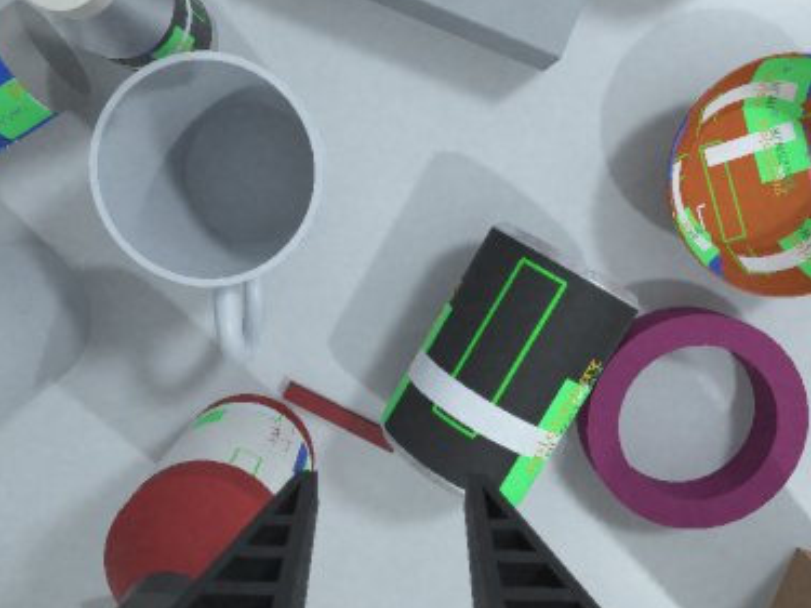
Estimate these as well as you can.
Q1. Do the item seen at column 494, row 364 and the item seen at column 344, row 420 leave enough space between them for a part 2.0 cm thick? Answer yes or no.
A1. No

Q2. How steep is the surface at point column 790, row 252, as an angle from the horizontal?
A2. 53 degrees

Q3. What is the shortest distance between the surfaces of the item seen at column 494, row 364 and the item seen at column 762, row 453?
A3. 1.0 cm

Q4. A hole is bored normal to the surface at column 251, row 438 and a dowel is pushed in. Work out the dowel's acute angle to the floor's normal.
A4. 90 degrees

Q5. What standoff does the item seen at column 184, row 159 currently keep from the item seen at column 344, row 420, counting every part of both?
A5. 4.1 cm

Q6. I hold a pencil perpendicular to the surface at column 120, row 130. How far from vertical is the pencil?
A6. 88 degrees

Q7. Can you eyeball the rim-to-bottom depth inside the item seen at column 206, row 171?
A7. 10.1 cm

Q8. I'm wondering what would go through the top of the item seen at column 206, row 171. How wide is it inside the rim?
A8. 7.7 cm

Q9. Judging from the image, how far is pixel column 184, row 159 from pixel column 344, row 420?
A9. 14.9 cm

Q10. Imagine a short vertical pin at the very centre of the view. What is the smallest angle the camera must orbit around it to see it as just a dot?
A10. 9 degrees

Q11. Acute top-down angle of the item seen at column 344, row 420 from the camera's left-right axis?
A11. 28 degrees

